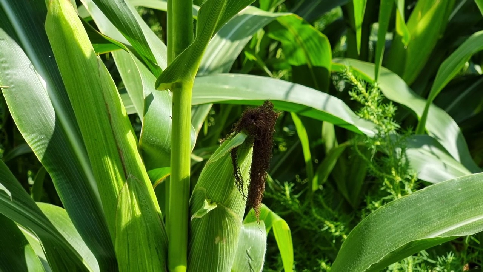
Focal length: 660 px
Question: Please tell me the depth of the broad green leaf located at <279, 98> as seen from the camera.
Options: 153.6 cm | 81.0 cm | 42.7 cm
Answer: 81.0 cm

